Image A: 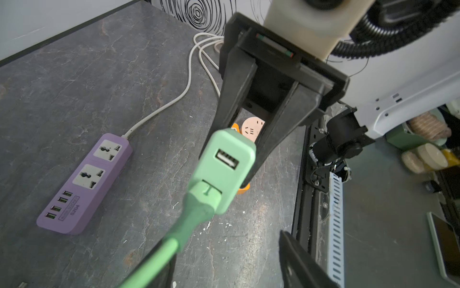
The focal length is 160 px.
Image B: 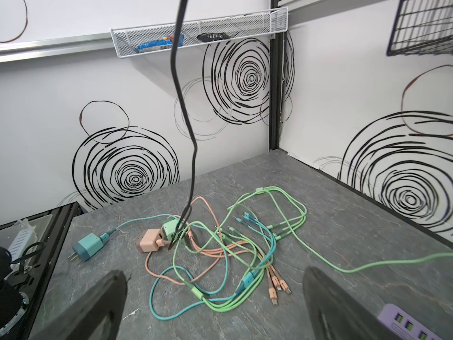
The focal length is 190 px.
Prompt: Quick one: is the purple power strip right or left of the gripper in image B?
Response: Right

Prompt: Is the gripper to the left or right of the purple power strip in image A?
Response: Right

